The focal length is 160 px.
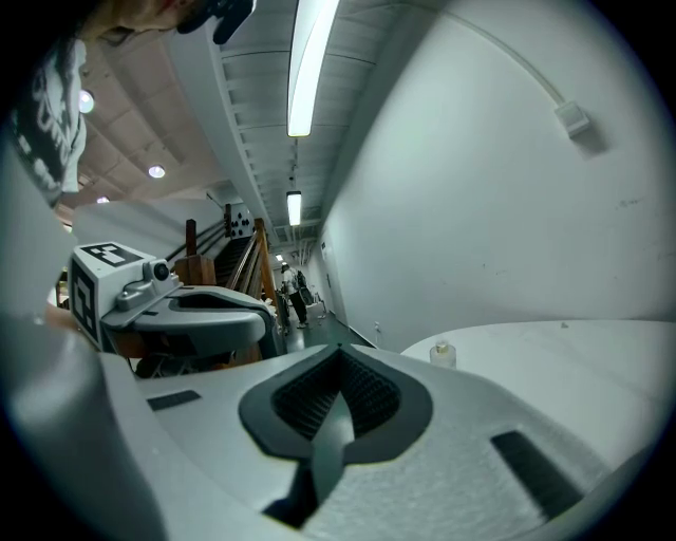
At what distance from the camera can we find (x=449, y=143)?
1.792ft

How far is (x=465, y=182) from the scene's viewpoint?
548mm

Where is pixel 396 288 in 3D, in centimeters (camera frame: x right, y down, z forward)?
(48.3, 18.1, 129.1)

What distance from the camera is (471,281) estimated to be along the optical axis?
24.63 inches

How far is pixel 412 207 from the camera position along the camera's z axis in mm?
928

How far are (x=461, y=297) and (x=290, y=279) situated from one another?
143.14 inches

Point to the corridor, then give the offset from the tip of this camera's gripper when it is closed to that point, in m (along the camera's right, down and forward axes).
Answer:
[314,335], offset (-0.527, 1.404, 3.132)

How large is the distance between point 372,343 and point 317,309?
320.8 centimetres

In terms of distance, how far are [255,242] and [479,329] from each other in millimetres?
2901

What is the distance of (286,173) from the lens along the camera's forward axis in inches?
83.77

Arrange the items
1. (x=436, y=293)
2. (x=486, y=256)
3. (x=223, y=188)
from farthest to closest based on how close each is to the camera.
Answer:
(x=223, y=188)
(x=436, y=293)
(x=486, y=256)

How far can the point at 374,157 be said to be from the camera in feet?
3.856

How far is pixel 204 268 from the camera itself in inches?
26.40

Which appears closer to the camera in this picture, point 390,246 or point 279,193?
point 390,246

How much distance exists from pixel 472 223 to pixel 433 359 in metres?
0.596

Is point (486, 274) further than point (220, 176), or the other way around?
point (220, 176)

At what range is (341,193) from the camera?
6.991 ft

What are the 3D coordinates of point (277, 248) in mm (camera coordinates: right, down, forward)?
(-1998, -603, 4935)
